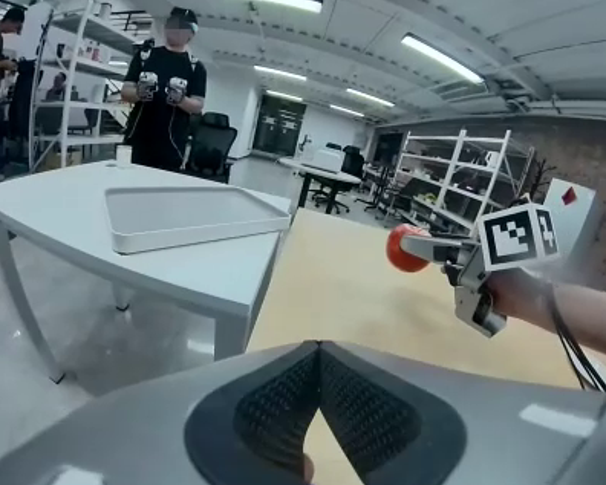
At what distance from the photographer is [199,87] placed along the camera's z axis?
111.8 centimetres

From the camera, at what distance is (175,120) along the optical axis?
1129 mm

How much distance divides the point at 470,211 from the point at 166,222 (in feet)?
13.86

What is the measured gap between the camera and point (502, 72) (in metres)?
2.06

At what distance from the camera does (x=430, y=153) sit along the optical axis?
168.70 inches

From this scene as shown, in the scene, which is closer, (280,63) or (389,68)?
(389,68)

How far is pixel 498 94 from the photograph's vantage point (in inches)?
91.59

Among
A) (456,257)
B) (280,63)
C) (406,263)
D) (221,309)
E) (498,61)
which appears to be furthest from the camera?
(280,63)

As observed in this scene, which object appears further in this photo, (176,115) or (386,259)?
(176,115)

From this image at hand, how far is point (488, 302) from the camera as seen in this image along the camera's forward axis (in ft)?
0.76

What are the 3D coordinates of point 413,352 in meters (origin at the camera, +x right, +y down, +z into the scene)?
(0.151, 0.154, 0.283)

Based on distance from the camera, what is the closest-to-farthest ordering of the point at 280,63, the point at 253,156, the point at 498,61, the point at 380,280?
the point at 380,280 < the point at 498,61 < the point at 280,63 < the point at 253,156

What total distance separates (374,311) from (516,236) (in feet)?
0.76

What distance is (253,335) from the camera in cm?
26.0

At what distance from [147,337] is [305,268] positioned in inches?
41.85

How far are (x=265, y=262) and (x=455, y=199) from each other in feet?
14.36

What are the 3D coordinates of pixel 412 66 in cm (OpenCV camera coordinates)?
(186.3, -303.1, 311.4)

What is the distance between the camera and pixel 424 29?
1.97 m

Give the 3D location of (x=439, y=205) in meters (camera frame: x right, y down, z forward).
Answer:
(2.345, -0.620, 3.555)

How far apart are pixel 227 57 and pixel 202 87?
467.6cm

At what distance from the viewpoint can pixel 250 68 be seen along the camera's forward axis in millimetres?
4356

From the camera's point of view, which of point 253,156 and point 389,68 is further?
point 253,156

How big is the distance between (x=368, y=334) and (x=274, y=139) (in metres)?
5.58
